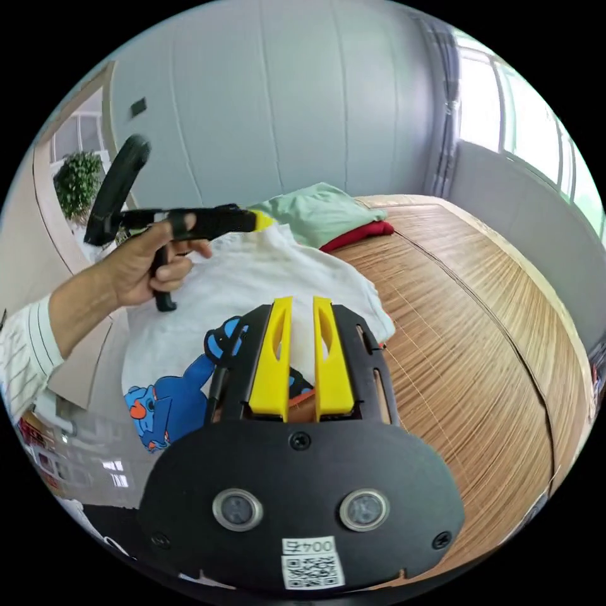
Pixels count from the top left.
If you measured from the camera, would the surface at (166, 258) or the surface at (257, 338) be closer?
surface at (257, 338)
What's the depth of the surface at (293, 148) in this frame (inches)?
34.1
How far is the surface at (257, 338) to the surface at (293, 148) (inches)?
51.4
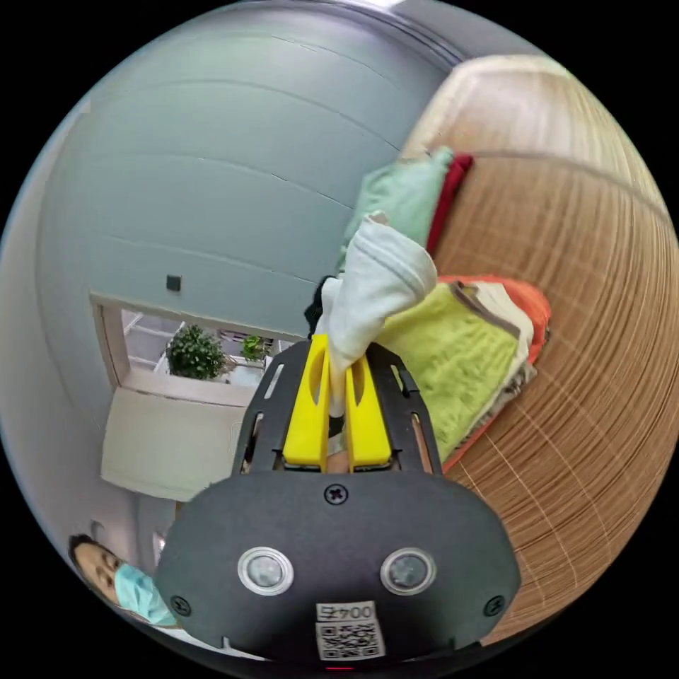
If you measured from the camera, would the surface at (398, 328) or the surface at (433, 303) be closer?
surface at (433, 303)
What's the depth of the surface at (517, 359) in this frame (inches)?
6.6
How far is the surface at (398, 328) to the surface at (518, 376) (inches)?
6.7
